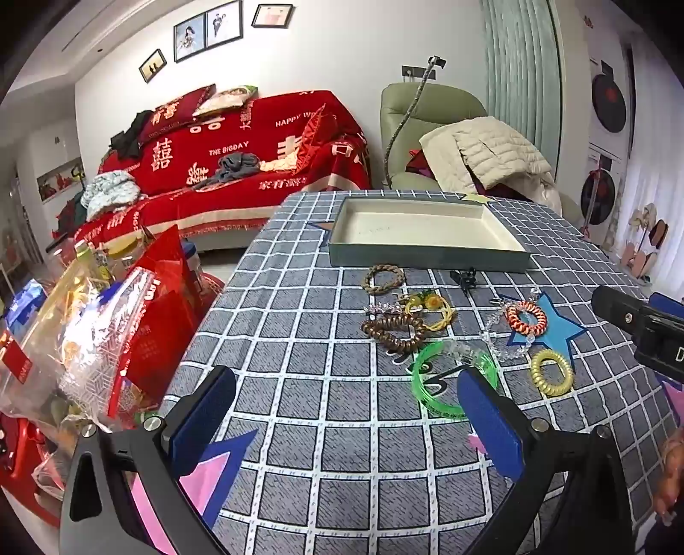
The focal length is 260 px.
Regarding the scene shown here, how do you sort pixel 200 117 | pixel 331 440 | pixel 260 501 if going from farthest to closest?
pixel 200 117
pixel 331 440
pixel 260 501

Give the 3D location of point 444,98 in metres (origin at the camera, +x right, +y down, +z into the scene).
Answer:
(0.595, -1.164, 1.185)

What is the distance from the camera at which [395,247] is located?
328 mm

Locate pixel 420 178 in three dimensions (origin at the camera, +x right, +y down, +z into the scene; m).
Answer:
(0.297, -0.450, 0.943)

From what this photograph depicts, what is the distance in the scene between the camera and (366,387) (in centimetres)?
20.8

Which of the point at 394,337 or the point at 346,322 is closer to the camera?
the point at 394,337

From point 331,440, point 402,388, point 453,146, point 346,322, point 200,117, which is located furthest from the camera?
point 200,117

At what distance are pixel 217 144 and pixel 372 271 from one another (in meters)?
1.805

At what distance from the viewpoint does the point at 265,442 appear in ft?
0.553

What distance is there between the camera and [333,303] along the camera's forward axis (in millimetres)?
296

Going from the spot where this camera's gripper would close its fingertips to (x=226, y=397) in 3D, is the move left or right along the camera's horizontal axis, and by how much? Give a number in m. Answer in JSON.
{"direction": "left", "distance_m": 0.048}

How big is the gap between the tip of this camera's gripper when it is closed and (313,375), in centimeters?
10.1

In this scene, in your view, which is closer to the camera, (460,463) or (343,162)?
(460,463)

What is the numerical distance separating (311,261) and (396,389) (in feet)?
0.743

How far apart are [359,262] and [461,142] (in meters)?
0.807

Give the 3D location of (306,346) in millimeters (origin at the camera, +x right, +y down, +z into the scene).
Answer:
(-37, 52, 247)

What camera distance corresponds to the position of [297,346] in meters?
0.247

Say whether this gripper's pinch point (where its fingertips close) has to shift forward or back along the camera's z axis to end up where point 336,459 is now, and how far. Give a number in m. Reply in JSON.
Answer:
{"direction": "forward", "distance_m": 0.028}

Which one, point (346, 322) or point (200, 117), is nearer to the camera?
point (346, 322)

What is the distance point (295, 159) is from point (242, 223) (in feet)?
1.768

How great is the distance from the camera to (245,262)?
38.1 cm

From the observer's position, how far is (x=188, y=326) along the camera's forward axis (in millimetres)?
373

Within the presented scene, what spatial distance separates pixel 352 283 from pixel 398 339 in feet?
0.368

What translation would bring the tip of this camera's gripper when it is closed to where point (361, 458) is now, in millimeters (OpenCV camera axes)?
(12, 81, 27)

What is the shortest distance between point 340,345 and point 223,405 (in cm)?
16.2

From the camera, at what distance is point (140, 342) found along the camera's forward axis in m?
0.305

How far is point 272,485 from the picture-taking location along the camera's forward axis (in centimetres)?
14.1
